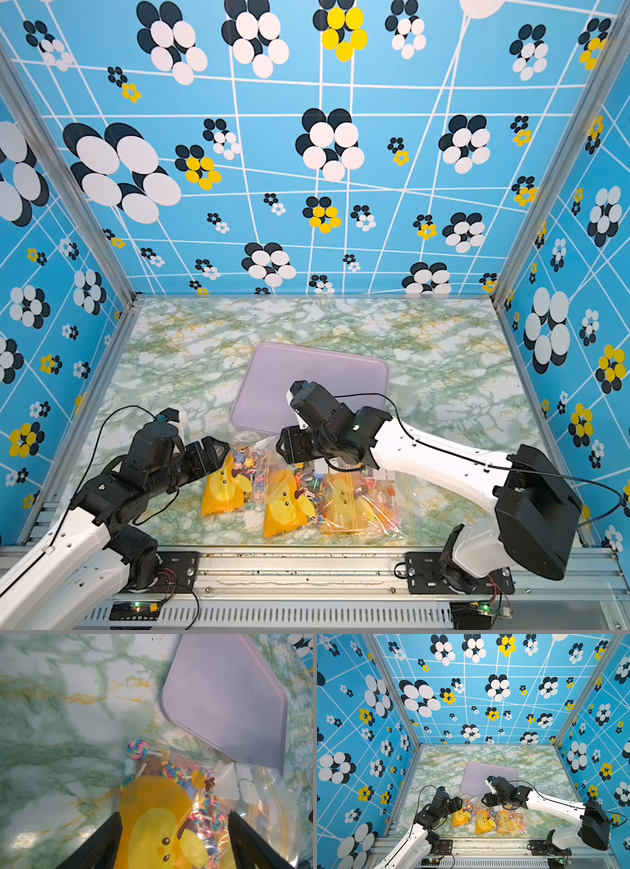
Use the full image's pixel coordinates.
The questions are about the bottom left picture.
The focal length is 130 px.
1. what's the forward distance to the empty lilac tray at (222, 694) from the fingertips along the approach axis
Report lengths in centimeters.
Around 21.2 cm
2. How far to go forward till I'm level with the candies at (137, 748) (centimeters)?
Around 7.7 cm
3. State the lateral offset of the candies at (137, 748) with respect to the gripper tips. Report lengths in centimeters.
4.3 cm to the left
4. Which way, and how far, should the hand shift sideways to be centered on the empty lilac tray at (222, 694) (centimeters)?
9.9 cm to the right
